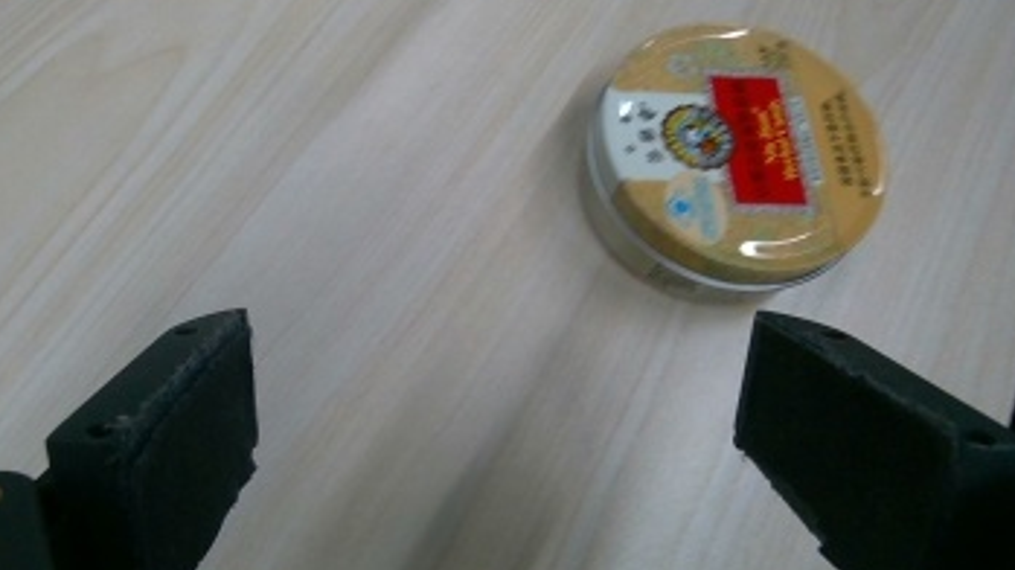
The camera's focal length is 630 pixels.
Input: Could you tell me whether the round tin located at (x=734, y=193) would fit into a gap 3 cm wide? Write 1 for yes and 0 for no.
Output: 0
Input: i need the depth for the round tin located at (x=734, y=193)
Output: 0.145 m or so.
